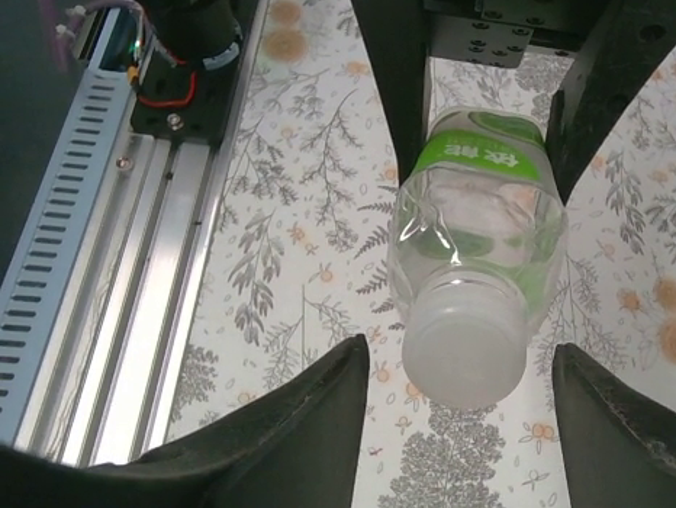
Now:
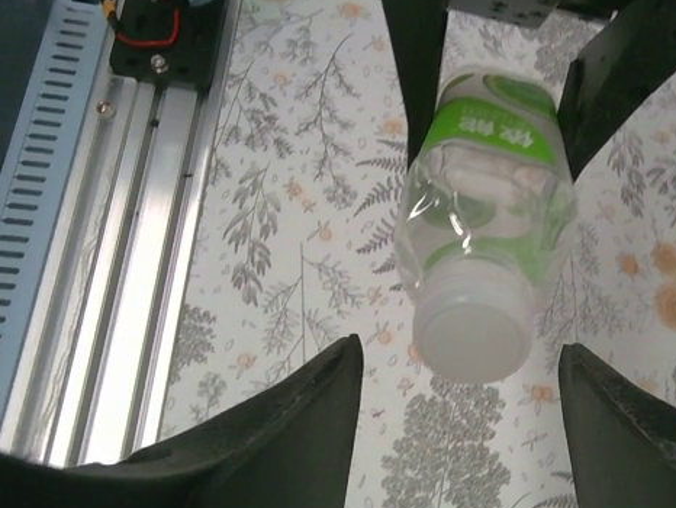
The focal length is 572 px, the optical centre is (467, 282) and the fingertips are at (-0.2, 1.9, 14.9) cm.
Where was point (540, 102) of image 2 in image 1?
[525, 131]
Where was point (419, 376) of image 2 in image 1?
[418, 414]
